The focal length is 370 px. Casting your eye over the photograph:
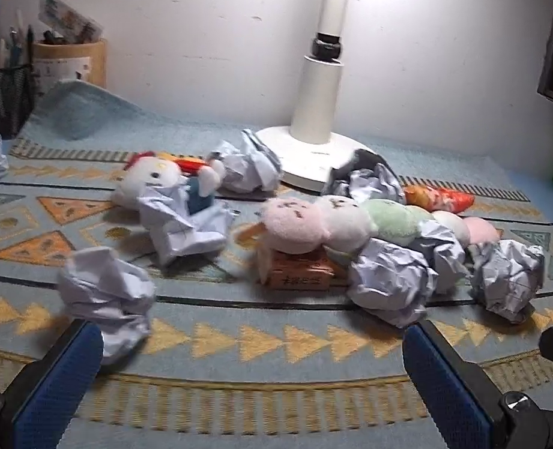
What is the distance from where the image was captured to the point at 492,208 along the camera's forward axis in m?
0.41

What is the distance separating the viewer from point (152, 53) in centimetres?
41.3

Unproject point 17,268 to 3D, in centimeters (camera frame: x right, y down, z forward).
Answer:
(-17.5, 3.1, 20.6)

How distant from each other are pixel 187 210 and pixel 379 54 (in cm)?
34.8

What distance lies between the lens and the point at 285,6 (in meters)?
0.40

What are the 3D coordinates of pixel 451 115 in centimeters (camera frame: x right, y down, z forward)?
(26.9, -16.3, 50.2)

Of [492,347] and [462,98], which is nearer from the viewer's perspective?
[492,347]

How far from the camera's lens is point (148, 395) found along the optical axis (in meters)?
0.16

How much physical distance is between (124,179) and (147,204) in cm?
5.0

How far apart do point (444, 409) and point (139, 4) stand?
487mm

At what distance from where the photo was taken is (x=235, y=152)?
328mm

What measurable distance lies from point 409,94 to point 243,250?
0.36 m

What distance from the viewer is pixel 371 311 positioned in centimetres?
22.9

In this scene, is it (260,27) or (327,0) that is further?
(260,27)

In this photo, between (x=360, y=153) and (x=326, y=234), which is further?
(x=360, y=153)

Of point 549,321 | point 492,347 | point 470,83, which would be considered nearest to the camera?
point 492,347

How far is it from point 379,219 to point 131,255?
171 mm

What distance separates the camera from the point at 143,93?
43.8 cm

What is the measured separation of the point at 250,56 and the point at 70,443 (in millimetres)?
443

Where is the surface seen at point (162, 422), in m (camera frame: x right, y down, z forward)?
(-0.051, 0.093, 0.149)

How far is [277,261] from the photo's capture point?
23.3cm

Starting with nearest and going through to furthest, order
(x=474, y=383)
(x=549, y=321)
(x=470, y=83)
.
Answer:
(x=474, y=383) → (x=549, y=321) → (x=470, y=83)

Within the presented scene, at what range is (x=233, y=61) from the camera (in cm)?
43.5
